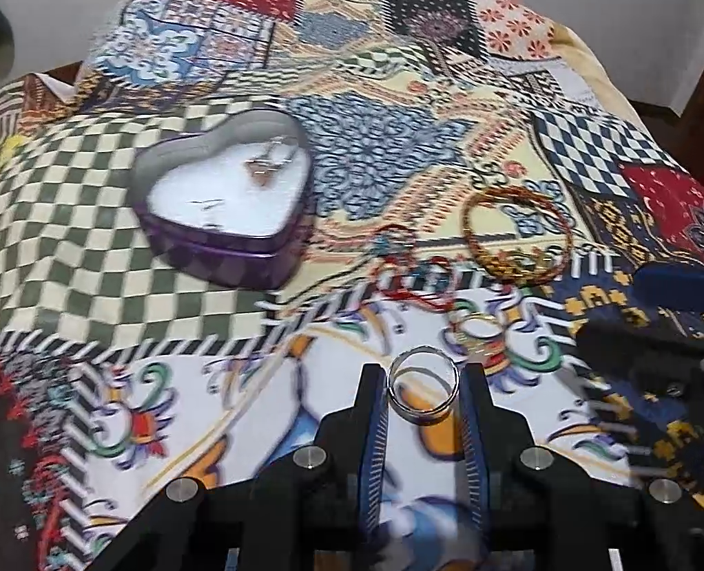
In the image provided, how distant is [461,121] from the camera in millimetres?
255

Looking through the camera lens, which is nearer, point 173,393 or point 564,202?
point 173,393

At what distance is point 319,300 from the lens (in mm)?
171

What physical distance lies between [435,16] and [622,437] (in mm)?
663

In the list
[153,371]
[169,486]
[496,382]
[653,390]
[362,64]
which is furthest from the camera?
[362,64]

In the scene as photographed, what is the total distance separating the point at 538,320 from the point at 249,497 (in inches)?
4.93

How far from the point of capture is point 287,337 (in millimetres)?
165

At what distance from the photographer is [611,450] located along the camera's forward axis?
0.111 metres

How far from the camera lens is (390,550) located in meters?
0.096

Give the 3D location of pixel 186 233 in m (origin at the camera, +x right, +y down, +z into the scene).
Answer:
(-0.074, -0.022, 0.177)

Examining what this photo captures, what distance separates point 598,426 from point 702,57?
228.6cm

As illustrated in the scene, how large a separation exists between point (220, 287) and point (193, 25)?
0.421 m

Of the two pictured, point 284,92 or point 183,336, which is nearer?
point 183,336

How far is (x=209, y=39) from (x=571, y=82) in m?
0.486

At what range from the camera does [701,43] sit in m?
1.271

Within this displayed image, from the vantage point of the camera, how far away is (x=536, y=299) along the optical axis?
16.1 cm

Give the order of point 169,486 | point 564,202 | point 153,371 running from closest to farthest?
point 169,486 < point 153,371 < point 564,202

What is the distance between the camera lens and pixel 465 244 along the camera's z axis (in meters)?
0.175

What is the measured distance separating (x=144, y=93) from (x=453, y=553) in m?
0.399

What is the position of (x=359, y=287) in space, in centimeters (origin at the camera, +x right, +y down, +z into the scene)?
(0.3, 0.1, 16.5)

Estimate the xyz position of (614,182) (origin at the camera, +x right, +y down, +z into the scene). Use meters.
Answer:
(0.190, -0.076, 0.260)

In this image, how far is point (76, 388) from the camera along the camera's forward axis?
0.477 feet

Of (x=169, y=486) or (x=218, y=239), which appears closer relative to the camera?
(x=169, y=486)
